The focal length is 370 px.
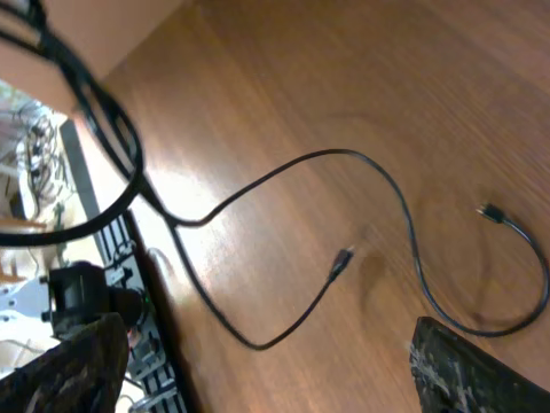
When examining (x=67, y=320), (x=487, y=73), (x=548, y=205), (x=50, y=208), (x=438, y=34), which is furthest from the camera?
(x=50, y=208)

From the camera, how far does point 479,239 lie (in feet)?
1.392

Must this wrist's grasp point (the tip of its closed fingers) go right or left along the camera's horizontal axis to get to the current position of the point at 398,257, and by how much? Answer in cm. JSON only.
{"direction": "right", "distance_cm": 15.2}

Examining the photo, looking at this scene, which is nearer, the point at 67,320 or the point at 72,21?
the point at 67,320

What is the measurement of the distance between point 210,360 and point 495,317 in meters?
0.362

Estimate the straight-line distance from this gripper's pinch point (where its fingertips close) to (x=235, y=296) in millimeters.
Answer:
453

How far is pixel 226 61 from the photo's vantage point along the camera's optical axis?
0.692 meters

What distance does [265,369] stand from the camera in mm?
483

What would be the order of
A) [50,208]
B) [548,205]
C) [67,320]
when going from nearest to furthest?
[548,205] → [67,320] → [50,208]

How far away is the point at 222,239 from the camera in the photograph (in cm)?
57.4

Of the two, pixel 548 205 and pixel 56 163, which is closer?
pixel 548 205

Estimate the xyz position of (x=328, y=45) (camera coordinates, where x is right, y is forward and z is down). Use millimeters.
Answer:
(86, 601, -261)

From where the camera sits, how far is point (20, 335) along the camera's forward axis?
42.0cm

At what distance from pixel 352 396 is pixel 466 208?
25.7 centimetres

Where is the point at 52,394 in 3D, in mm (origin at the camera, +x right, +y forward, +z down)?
(-39, 64, 33)

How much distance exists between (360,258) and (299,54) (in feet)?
1.177

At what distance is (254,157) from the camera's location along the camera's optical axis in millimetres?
595

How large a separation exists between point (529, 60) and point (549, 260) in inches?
9.87

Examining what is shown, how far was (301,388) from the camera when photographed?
0.457m

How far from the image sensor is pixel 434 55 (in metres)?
0.517

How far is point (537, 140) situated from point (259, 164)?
0.364 meters

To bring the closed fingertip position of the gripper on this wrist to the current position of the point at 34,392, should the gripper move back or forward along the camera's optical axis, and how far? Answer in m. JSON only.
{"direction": "back", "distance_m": 0.035}

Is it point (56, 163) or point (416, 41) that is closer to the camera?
point (416, 41)

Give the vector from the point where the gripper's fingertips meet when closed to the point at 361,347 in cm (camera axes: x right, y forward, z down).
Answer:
(10.4, 34.7, 13.2)

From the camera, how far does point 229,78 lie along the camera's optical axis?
2.209ft

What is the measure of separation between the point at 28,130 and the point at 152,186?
2.298 m

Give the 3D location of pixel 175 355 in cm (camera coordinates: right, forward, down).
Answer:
(-14.6, 54.6, 21.9)
